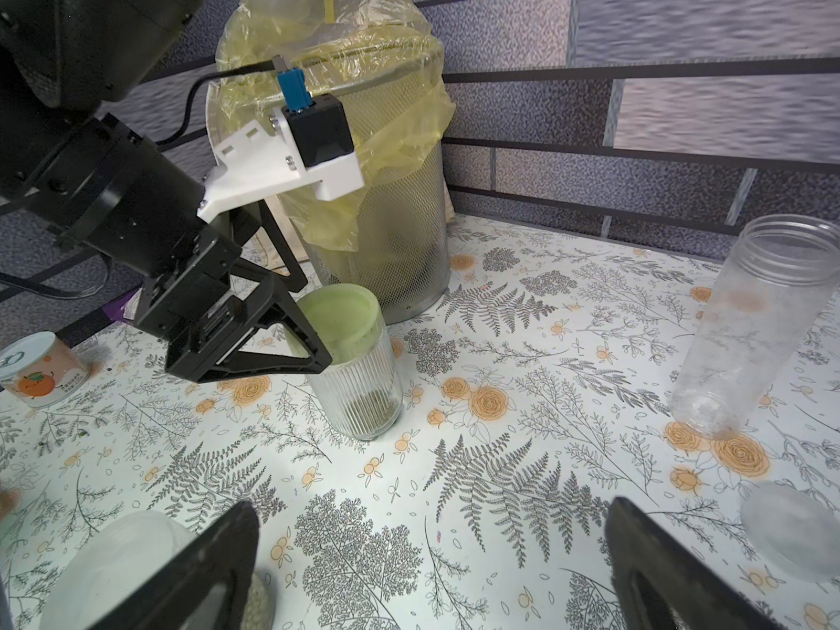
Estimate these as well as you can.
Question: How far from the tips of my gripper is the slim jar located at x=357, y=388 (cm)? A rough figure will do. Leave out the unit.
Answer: 22

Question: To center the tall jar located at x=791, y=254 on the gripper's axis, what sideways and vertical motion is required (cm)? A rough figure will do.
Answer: right: 23; up: 2

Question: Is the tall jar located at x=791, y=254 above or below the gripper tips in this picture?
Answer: above

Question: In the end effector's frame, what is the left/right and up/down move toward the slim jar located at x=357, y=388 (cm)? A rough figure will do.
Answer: left: 6; down: 10

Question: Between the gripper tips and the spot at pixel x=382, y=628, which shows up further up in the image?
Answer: the gripper tips

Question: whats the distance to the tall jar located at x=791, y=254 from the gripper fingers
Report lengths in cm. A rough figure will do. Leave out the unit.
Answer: 27

